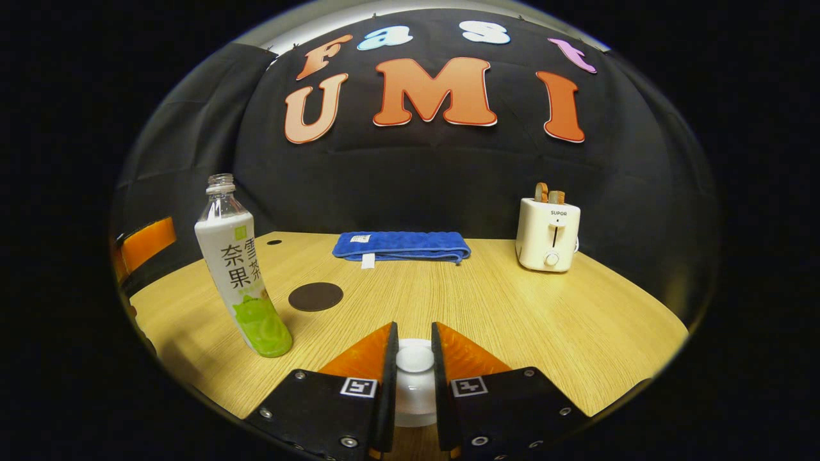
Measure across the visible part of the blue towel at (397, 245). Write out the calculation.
True size ≈ 39.1 cm
Edges: (337, 243), (469, 248)
Size in the image = √((469 - 337)² + (248 - 243)²) = 132 px
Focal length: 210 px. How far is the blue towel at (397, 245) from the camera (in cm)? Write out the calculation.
Depth = focal length × true size / size in the image = 210 × 39.1 / 132 = 62.2 cm
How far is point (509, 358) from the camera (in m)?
0.176
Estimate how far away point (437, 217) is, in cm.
69.6
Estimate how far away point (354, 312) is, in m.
0.290
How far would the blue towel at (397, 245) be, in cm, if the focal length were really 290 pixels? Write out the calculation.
Depth = focal length × true size / size in the image = 290 × 39.1 / 132 = 85.9 cm
